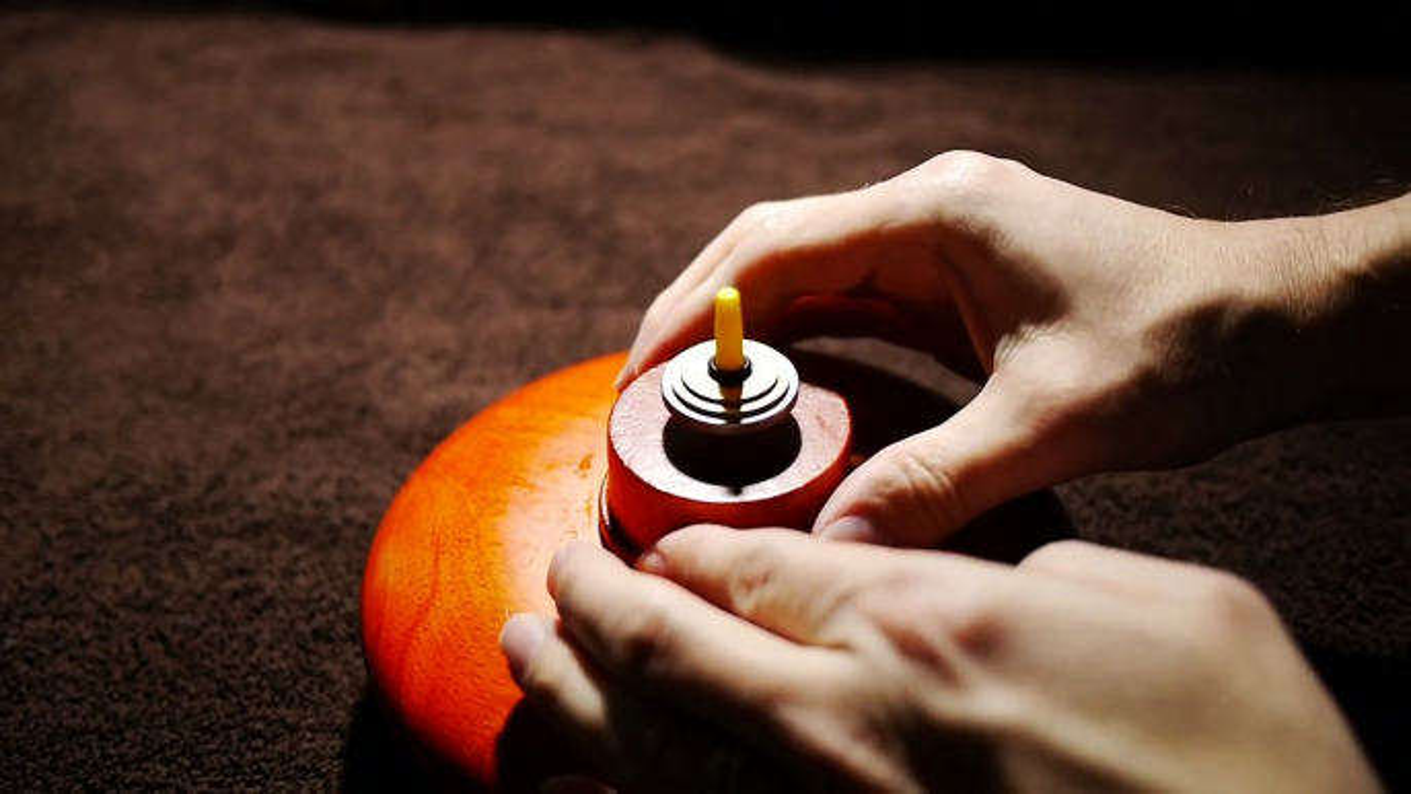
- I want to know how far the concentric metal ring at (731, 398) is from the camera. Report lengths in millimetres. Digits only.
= 348
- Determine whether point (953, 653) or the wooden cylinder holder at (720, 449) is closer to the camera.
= point (953, 653)
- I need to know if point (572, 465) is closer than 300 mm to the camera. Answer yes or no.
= no
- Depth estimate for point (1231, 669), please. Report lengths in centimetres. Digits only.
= 27.7
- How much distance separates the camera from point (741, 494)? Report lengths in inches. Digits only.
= 13.5
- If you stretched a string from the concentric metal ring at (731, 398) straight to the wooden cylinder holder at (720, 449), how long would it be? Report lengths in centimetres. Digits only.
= 1.3
